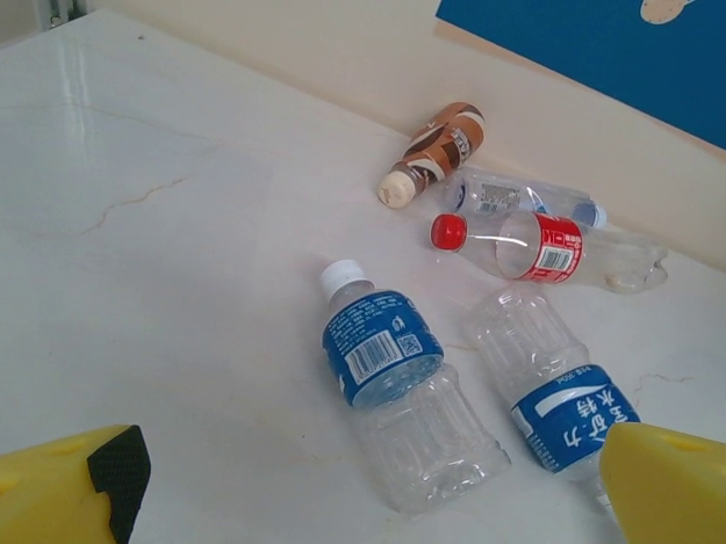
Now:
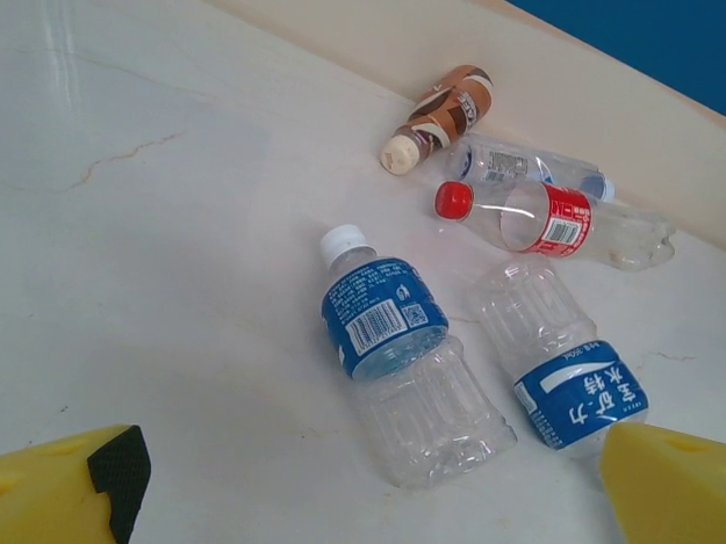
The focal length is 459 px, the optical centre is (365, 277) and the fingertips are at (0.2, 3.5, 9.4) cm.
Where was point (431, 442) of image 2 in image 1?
[427, 467]
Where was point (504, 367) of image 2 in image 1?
[501, 392]
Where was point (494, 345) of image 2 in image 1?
[490, 371]
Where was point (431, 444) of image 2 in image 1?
[427, 469]
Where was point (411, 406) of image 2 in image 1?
[408, 432]
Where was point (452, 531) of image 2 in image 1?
out of view
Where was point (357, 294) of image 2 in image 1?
[355, 326]
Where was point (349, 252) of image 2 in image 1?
[347, 286]
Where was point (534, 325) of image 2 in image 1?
[528, 351]
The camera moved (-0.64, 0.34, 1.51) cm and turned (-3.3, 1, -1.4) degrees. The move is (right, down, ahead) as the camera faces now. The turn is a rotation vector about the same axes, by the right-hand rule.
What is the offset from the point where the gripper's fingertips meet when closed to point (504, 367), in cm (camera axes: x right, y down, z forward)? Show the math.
In image 1: (501, 392)
Lens distortion: small
Corrected for the turn = (501, 392) rotated by (3.3, -1, 1.4) degrees = (488, 367)
Parallax in x = 488 - 504 = -16 px
Pixels from centre = 488 - 365 = 123 px
Depth = (focal length * move right - pixels from centre * move ahead) / parallax = (459 * (-0.64) - 123 * 1.51) / (-16) = (-293.76 - 185.73) / (-16) = -479.49 / (-16) = 30.0 cm
Right of the camera = (x - centre x) * depth / focal length = (504 - 365) * 30.0 / 459 = 9.1 cm
Down from the camera = (y - centre y) * depth / focal length = (367 - 277) * 30.0 / 459 = 5.9 cm
Offset = (right, down, depth) - fingertips = (9.1, 5.9, 30.0) - (0.2, 3.5, 9.4) = (8.9, 2.4, 20.6) cm
Would the fingertips close on that exact spot? no
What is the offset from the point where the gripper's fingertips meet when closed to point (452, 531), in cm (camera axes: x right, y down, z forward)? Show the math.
In image 1: out of view, so can't triangulate
Estimated depth ~ 24.0 cm
Right of the camera ~ 4.6 cm
Down from the camera ~ 13.5 cm
Offset = (right, down, depth) - fingertips = (4.6, 13.5, 24.0) - (0.2, 3.5, 9.4) = (4.4, 10.0, 14.6) cm
Would the fingertips close on that exact spot? no
